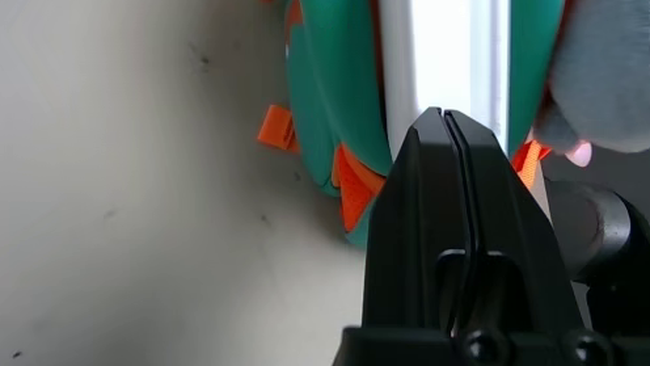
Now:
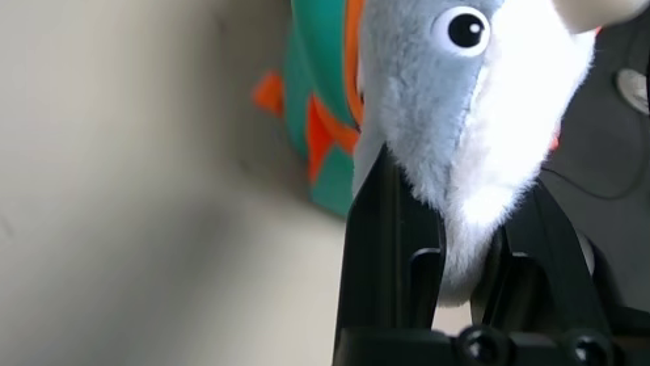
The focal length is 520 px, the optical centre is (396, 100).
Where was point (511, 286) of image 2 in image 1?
on the gripper
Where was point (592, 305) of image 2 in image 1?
on the gripper
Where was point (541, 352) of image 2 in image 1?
on the gripper
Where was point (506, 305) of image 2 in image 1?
on the gripper
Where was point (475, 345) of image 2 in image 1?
on the gripper
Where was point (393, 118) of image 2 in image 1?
moved
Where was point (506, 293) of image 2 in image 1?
on the gripper
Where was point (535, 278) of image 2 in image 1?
on the gripper
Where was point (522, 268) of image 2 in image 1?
on the gripper
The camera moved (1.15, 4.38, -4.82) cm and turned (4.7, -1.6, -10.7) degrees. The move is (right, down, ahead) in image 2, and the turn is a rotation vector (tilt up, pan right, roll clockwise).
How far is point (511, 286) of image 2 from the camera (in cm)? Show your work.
Match in image 1: it moves with the camera, so can't triangulate
Estimated depth ≈ 9.2 cm
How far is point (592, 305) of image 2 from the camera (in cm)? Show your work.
Match in image 1: it moves with the camera, so can't triangulate
Estimated depth ≈ 7.9 cm
